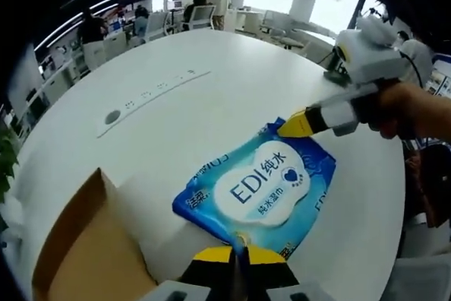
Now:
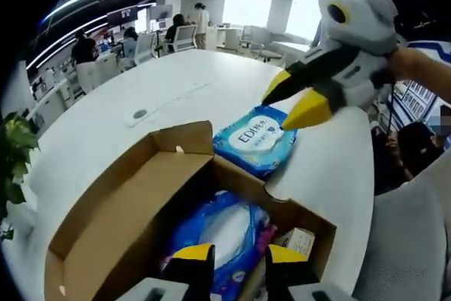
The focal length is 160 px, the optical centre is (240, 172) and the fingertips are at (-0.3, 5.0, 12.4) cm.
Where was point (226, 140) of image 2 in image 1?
[210, 189]
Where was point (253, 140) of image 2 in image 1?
[258, 198]
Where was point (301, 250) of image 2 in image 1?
out of view
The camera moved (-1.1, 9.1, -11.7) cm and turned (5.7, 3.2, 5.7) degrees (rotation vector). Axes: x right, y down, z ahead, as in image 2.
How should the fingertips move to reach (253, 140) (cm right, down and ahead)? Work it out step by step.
In image 1: (258, 198)
Lens distortion: small
Without the rotation = (258, 198) rotated by (-5.7, -3.2, -5.7) degrees = (253, 213)
Shift in y = 213 − 140 = 73 px
Pixels from centre = 213 − 172 = 41 px
Depth = (focal length × move down − pixels from centre × move ahead) / shift = (160 × 9.1 − 41 × (-11.7)) / 73 = (1456 − (-479.7)) / 73 = 1935.7 / 73 = 26.5 cm
Right of the camera = (x − centre x) × depth / focal length = (253 − 240) × 26.5 / 160 = 2.2 cm
Down from the camera = (y − centre y) × depth / focal length = (140 − 172) × 26.5 / 160 = -5.3 cm
From the fingertips = (right, down, depth) − fingertips = (2.2, -5.3, 26.5) − (-0.3, 5.0, 12.4) = (2.5, -10.3, 14.1) cm
Would the fingertips close on that exact spot? no
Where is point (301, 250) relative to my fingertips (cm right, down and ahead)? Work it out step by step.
In image 1: out of view, so can't triangulate
Depth by eye ≈ 14.3 cm
Right of the camera ≈ 6.2 cm
Down from the camera ≈ 8.1 cm
From the fingertips = (right, down, depth) − fingertips = (6.2, 8.1, 14.3) − (-0.3, 5.0, 12.4) = (6.5, 3.1, 1.9) cm
Would the fingertips close on that exact spot? no
